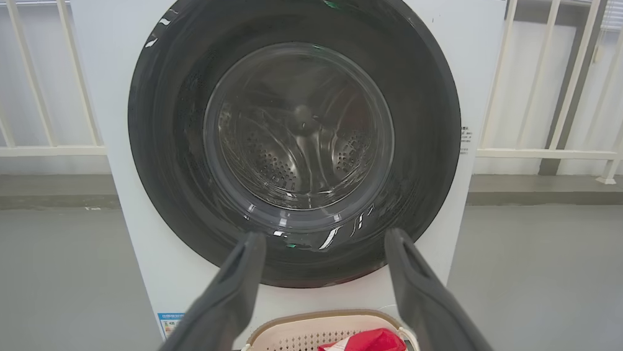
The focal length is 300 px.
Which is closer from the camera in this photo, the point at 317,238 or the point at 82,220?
the point at 317,238

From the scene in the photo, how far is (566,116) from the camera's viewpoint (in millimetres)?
1513

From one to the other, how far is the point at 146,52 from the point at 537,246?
1.31 metres

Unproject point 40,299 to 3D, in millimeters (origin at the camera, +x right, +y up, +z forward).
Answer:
(-775, -351, 863)

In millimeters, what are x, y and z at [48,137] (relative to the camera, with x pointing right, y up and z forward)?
(-1160, 166, 1418)

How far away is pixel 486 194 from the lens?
1.38 m

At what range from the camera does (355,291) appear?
59.4cm

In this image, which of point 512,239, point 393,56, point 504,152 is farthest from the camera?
point 504,152

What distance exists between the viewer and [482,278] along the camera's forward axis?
2.896 feet

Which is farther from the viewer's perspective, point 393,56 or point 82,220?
point 82,220

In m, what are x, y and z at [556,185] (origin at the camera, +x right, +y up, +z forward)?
(1.277, -0.046, 1.461)

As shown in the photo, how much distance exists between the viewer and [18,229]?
1254 mm

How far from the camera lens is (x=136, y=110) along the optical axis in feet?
1.47

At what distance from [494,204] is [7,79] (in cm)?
224.6

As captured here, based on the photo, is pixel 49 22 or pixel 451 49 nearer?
pixel 451 49

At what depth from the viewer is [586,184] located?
1.47 meters

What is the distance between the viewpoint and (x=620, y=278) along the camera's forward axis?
85.0 centimetres

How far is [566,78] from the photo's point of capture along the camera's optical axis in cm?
146.8

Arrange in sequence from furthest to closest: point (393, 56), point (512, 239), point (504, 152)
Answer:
1. point (504, 152)
2. point (512, 239)
3. point (393, 56)

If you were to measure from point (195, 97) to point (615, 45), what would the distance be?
1.97 m

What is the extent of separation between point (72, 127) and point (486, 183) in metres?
1.98

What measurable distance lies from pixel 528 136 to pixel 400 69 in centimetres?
154.9

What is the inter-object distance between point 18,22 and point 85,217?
2.666 ft
